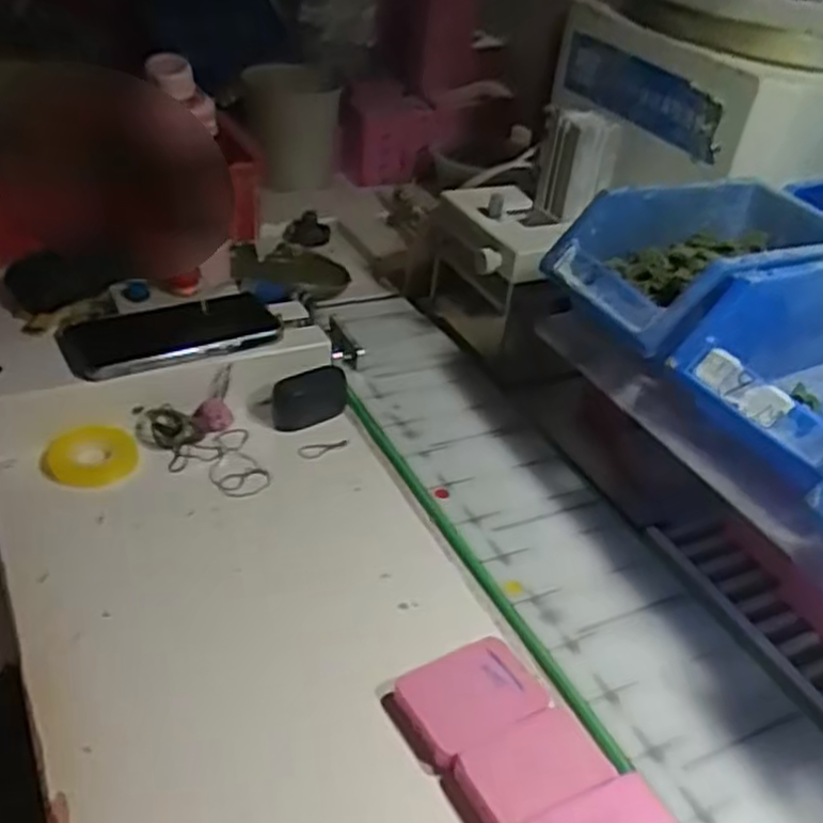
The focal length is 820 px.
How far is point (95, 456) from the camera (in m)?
0.558
